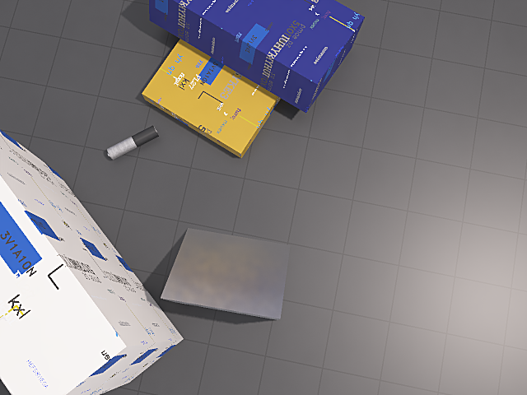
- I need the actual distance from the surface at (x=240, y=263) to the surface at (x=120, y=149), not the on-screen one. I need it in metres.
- ~0.141 m
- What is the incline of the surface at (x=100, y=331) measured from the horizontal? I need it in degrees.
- ~0 degrees
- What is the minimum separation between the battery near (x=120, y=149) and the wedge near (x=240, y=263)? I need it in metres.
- ~0.081 m
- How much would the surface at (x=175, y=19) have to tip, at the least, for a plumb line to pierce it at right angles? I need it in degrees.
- ~74 degrees
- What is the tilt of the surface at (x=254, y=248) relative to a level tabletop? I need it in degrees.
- ~48 degrees
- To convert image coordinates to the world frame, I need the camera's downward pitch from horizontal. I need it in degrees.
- ~78 degrees
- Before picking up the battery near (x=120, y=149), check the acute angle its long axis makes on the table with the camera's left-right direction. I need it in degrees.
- ~29 degrees
